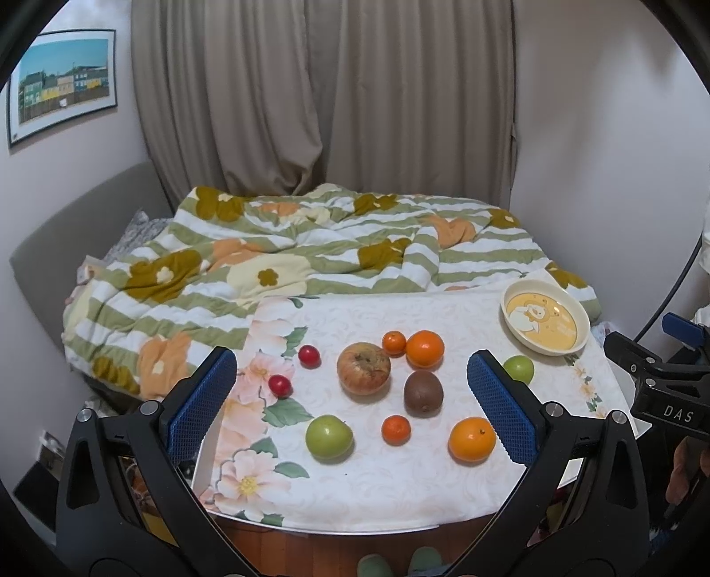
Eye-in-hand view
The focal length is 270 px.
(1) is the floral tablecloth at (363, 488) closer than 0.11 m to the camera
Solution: No.
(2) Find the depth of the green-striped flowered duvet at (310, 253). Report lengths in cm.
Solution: 95.0
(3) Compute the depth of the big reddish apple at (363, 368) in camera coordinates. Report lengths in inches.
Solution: 12.6
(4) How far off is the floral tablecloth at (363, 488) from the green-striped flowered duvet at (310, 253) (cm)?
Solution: 79.3
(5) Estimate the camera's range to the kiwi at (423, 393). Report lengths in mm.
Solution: 307
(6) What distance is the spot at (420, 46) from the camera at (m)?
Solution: 0.988
